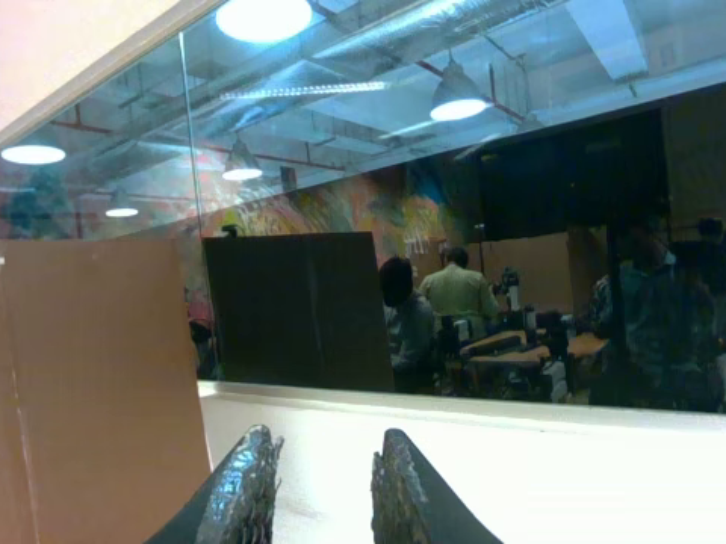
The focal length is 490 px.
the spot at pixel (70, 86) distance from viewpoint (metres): 1.4
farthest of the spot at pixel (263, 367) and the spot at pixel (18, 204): spot at pixel (18, 204)
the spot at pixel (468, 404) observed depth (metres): 0.8
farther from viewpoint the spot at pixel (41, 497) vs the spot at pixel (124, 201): spot at pixel (124, 201)
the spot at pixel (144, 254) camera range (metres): 1.1
